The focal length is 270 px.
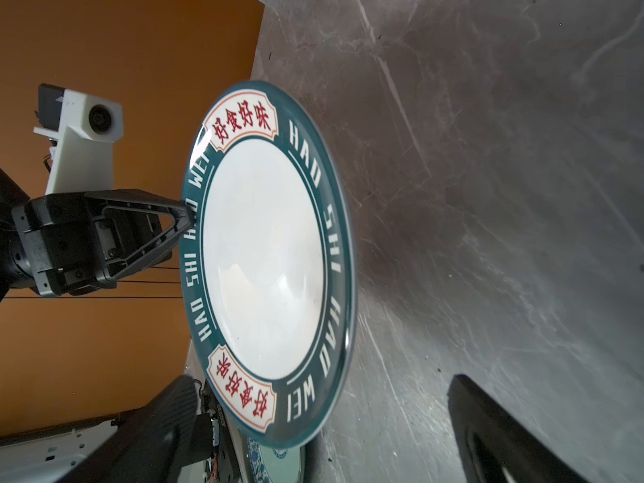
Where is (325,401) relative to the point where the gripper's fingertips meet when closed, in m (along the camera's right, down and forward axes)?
(0.001, 0.010, 0.011)

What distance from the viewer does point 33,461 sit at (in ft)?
1.10

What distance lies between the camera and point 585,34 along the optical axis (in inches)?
5.14

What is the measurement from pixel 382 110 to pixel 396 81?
0.02 meters

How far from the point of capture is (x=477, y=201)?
16.4cm

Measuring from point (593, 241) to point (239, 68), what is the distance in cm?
65.7

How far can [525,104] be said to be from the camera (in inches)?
5.84

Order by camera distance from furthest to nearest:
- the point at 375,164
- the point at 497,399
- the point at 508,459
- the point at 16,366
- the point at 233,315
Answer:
the point at 16,366
the point at 375,164
the point at 233,315
the point at 497,399
the point at 508,459

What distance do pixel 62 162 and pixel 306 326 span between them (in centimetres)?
22.2

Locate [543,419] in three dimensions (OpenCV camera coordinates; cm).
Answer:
(10.4, 7.8, 12.9)

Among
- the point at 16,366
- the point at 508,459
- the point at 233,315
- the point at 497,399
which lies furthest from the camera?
the point at 16,366

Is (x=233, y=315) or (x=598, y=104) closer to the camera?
(x=598, y=104)

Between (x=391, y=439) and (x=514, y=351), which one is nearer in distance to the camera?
(x=514, y=351)

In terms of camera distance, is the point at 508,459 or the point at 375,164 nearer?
the point at 508,459

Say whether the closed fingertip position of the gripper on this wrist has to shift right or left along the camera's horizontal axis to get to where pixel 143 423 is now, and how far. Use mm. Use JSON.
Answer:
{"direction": "left", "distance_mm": 47}

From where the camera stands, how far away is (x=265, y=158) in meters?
0.15

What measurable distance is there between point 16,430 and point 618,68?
1022 mm

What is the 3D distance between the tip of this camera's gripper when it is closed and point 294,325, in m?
0.05

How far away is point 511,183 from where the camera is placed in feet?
0.49

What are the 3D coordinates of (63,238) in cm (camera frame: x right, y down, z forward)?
(-18.6, -0.2, 19.4)

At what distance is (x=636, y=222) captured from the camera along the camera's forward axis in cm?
11.2

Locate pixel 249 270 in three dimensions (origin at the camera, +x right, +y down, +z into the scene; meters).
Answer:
(-0.046, 0.017, 0.173)

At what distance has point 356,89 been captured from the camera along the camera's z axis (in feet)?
0.88

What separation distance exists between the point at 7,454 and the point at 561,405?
0.57m

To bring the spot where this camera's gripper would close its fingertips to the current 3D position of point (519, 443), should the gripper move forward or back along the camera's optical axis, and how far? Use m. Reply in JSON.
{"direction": "back", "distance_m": 0.031}

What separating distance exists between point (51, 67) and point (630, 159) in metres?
0.72

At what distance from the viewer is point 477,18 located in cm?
17.6
